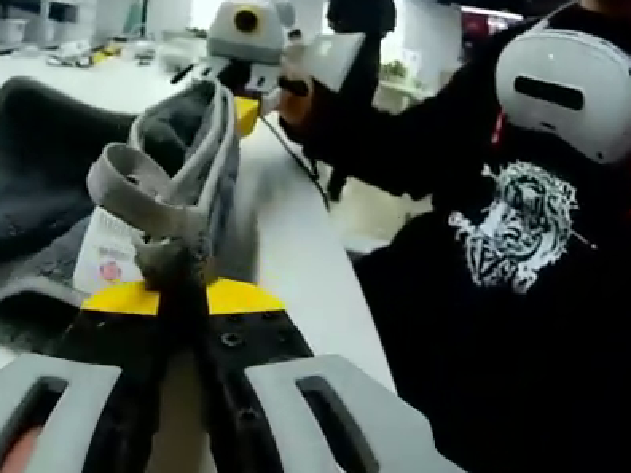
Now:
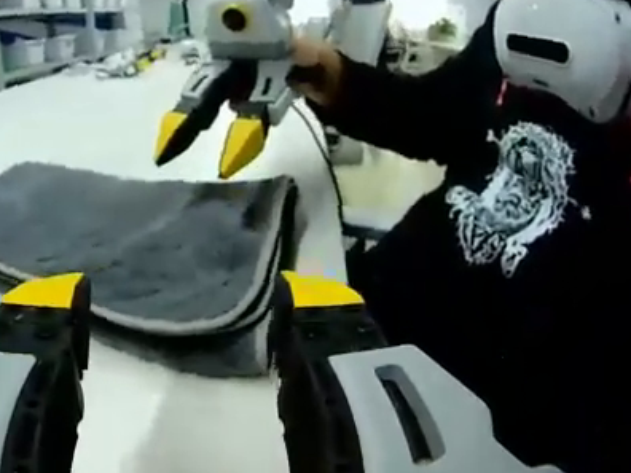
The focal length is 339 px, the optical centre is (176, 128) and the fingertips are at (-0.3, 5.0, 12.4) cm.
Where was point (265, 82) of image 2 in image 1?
[258, 79]
